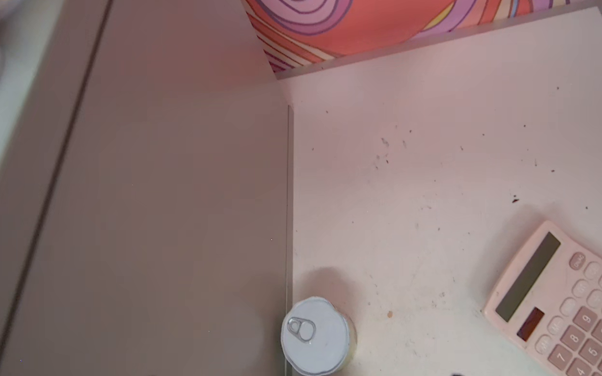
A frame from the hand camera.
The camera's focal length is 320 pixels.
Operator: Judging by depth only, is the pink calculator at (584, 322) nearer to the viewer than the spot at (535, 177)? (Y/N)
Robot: Y
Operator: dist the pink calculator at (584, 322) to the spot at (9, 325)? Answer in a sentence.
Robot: A string stretched from the pink calculator at (584, 322) to the spot at (9, 325) would measure 43.2 centimeters.
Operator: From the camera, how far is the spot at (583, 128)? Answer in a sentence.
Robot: From the lens, the spot at (583, 128) is about 40.7 centimeters away.
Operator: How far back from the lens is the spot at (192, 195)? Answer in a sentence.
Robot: The spot at (192, 195) lies at roughly 23.5 centimeters from the camera.
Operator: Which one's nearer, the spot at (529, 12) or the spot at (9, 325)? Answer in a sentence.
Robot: The spot at (529, 12) and the spot at (9, 325) differ in depth, and the closer of them is the spot at (9, 325).
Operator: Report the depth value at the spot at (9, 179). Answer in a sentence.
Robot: The camera sees the spot at (9, 179) at a depth of 12.1 centimeters.
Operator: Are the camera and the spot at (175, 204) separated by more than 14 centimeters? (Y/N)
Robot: Y
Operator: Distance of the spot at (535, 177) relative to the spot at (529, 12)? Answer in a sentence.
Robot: As the crow flies, the spot at (529, 12) to the spot at (535, 177) is 28.0 centimeters.
